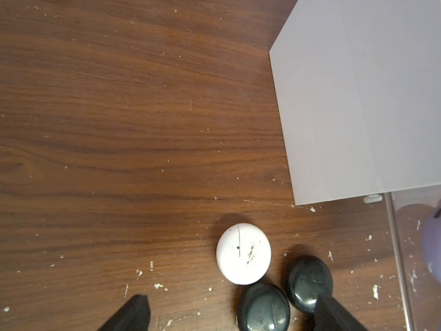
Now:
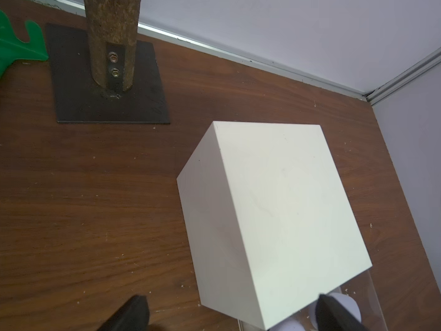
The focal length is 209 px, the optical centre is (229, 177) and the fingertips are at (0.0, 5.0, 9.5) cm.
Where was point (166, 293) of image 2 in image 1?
[255, 184]
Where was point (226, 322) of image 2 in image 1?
[324, 233]
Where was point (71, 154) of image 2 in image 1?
[150, 3]
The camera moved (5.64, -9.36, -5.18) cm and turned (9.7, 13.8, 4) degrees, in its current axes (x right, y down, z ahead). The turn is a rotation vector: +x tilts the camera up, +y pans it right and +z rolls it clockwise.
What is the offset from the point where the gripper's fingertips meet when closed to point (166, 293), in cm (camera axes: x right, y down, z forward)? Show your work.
Same point in image 1: (255, 184)
Lens distortion: small, but non-square pixels can throw off triangulation
Estimated depth ≈ 26.2 cm
Right of the camera ≈ -7.9 cm
Down from the camera ≈ 13.6 cm
Offset = (right, down, depth) − fingertips = (-7.9, 13.6, 26.2) − (0.0, 5.0, 9.5) = (-7.9, 8.6, 16.7) cm
Between the fingers? no
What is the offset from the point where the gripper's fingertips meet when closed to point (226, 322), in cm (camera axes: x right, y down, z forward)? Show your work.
Same point in image 1: (324, 233)
Lens distortion: small, but non-square pixels can throw off triangulation
Estimated depth ≈ 28.4 cm
Right of the camera ≈ -0.4 cm
Down from the camera ≈ 18.4 cm
Offset = (right, down, depth) − fingertips = (-0.4, 18.4, 28.4) − (0.0, 5.0, 9.5) = (-0.4, 13.4, 18.9) cm
Between the fingers? no
